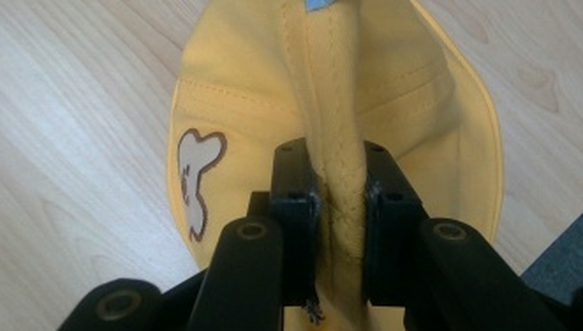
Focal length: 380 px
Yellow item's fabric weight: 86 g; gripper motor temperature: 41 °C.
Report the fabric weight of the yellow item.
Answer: 86 g
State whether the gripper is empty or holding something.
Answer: The gripper is holding a fold of yellow fabric between its fingers.
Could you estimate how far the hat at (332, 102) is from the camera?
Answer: 8.7 centimeters
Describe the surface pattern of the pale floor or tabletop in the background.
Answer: It has a light wood-grain pattern.
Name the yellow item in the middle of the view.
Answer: It is a yellow fabric hat.
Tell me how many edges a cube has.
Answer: 12 edges
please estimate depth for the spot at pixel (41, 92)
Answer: 23.7 centimeters
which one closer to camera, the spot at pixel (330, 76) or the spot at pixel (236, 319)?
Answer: the spot at pixel (236, 319)
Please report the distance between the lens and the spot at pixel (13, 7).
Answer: 23.5 centimeters
